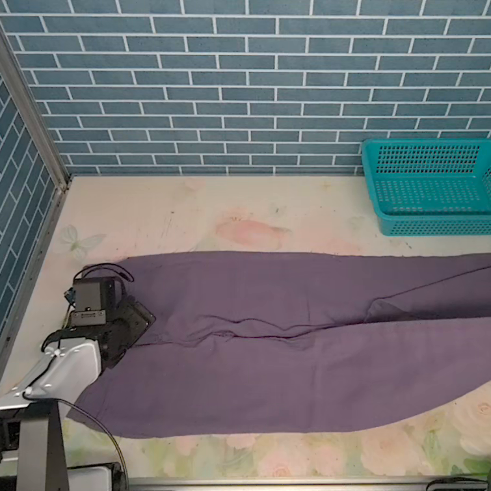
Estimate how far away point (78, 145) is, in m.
1.20
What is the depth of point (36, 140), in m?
1.15
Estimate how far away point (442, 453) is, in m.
0.82
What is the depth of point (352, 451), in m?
0.82
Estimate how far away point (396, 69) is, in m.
1.03
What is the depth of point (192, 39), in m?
0.98
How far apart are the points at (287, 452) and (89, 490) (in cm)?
34.4
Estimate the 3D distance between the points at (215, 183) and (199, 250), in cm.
21.8
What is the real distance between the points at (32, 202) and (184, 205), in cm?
35.5
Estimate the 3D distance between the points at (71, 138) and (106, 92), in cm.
18.3
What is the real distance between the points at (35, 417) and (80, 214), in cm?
78.7
